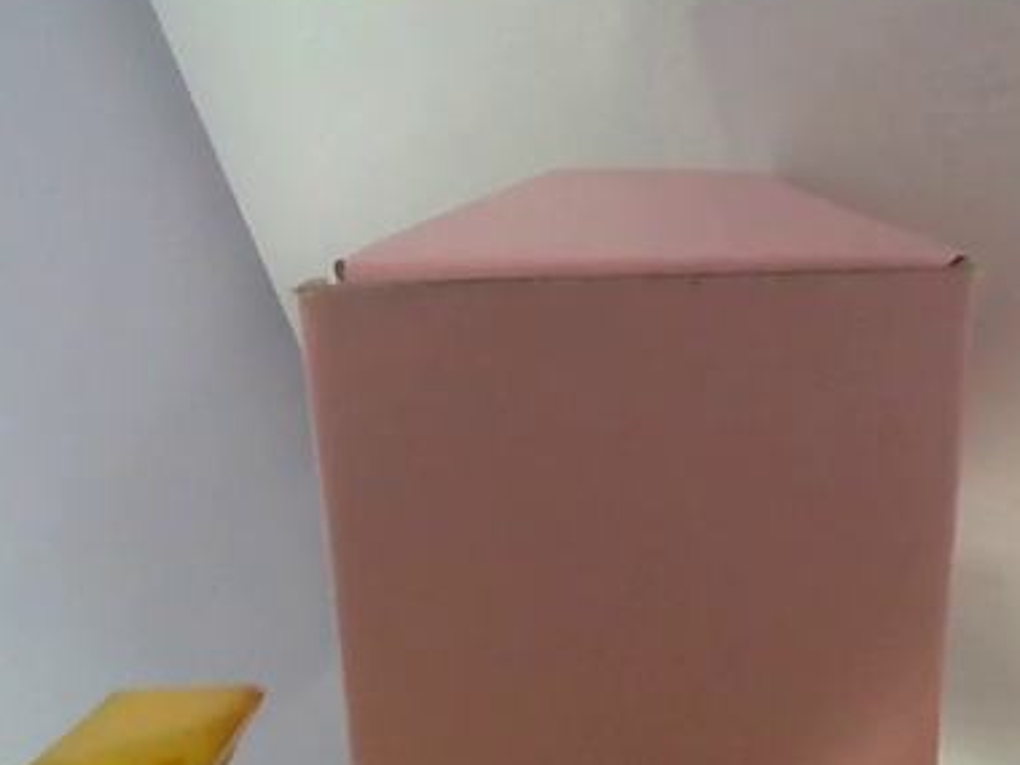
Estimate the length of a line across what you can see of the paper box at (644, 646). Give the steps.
Physical size ≈ 4.1 cm
Edge pixels: (342, 646), (943, 646)
Size in pixels = 943 - 342 = 601 px
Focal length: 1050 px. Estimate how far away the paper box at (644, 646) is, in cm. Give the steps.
Depth = focal length * physical size / size in pixels = 1050 * 4.1 / 601 = 7.2 cm
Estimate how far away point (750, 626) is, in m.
0.07
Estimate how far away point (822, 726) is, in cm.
7.2
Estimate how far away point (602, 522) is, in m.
0.07
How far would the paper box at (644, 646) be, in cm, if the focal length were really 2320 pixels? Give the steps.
Depth = focal length * physical size / size in pixels = 2320 * 4.1 / 601 = 15.8 cm
